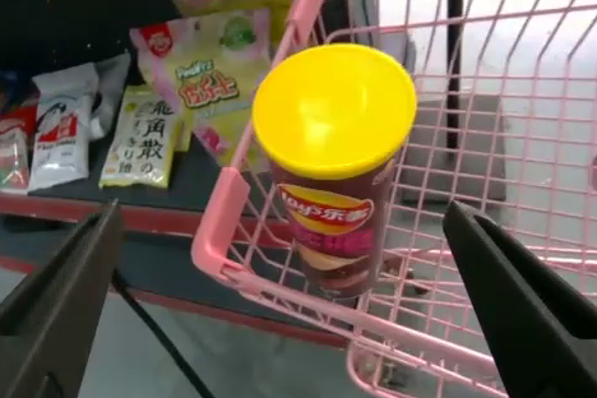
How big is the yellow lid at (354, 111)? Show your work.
Actual size ≈ 6.5 cm
Endpoints: (253, 111), (415, 111)
Size in pixels = 415 - 253 = 162 px
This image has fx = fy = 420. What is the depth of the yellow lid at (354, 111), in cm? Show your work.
Distance from the camera = focal length * actual size / size in pixels = 420 * 6.5 / 162 = 16.9 cm
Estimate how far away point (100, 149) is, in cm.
69.9
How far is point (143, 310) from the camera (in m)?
1.116
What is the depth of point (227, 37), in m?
0.432
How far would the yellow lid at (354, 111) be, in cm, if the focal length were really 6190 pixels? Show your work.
Distance from the camera = focal length * actual size / size in pixels = 6190 * 6.5 / 162 = 248.4 cm
